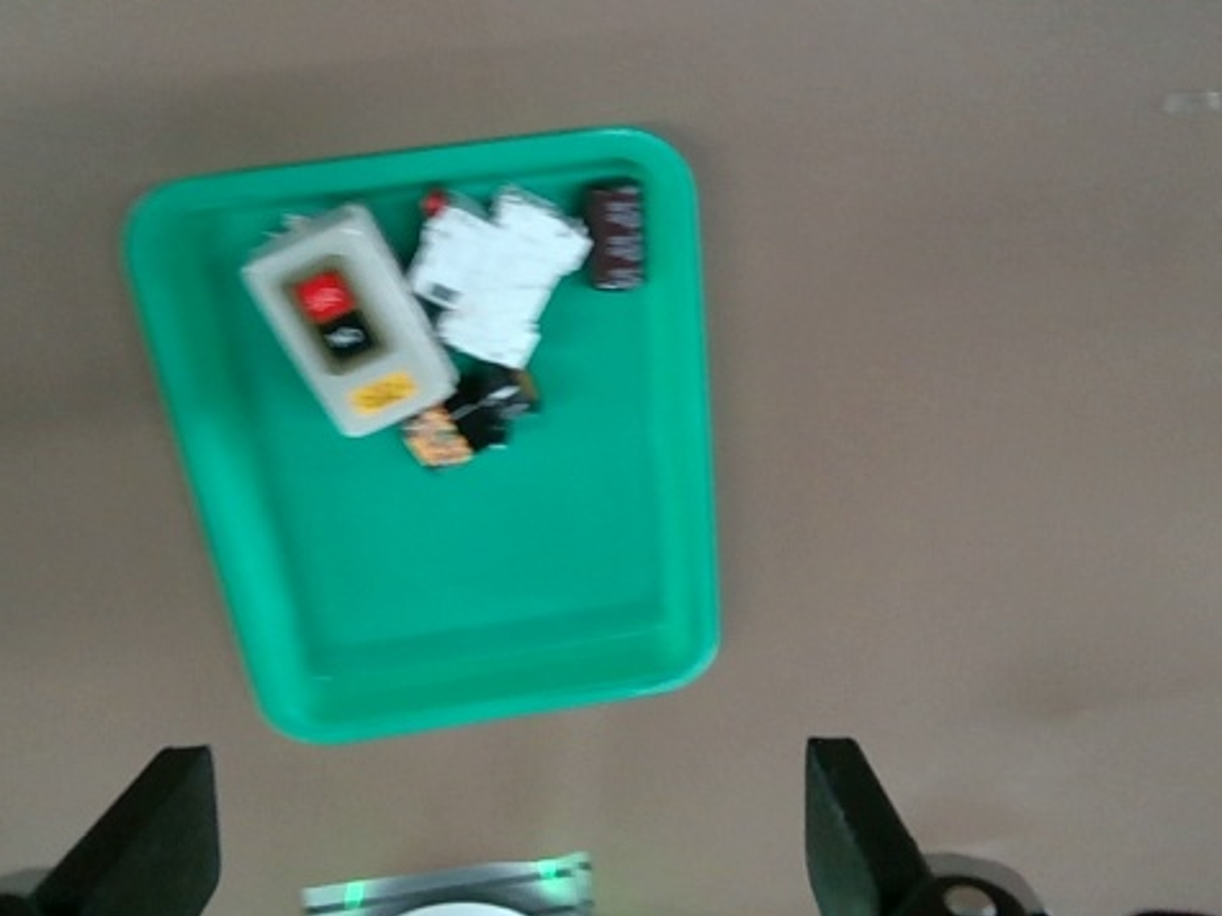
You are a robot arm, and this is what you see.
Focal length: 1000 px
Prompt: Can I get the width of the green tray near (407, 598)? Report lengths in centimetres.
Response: 27cm

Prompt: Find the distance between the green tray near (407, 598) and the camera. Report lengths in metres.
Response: 0.57m

